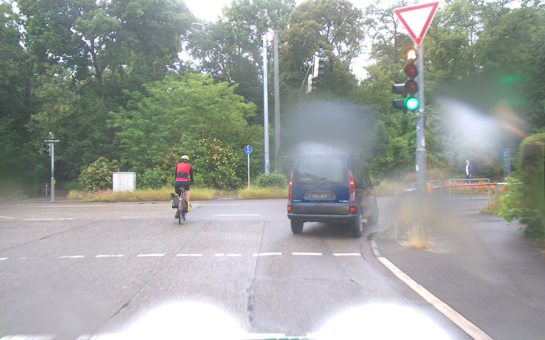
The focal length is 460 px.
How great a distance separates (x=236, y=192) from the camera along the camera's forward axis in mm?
29410

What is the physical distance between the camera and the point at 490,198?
14278 mm

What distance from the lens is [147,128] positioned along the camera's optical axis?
30.5 m

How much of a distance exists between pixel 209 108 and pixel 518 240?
23603 mm

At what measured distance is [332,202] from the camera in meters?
9.68

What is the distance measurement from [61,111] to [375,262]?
90.3 ft

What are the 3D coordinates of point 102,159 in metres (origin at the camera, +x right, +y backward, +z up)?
(-11.75, -30.79, 0.52)

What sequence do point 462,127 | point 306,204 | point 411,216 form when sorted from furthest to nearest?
point 462,127 → point 411,216 → point 306,204

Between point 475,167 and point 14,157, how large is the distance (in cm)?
3125

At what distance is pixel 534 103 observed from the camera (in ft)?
120

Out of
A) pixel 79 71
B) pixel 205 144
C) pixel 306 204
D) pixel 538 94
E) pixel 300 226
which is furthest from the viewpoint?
pixel 79 71

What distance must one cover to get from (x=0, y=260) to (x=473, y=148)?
1178 inches

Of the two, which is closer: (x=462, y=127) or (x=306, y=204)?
(x=306, y=204)

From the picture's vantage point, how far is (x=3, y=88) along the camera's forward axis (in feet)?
107

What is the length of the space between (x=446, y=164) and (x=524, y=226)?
23.9 metres

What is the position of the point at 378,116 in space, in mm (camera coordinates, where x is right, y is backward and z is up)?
(7660, -34512, 3657)

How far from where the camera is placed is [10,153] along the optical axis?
3111 cm

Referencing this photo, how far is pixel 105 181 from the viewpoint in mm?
29784

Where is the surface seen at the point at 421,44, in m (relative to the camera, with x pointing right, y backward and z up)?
(2.64, -8.37, 2.14)

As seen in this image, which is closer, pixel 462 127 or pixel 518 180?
pixel 518 180

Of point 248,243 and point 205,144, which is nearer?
point 248,243

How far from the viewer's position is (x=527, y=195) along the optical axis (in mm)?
8493

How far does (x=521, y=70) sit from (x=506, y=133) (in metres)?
4.81
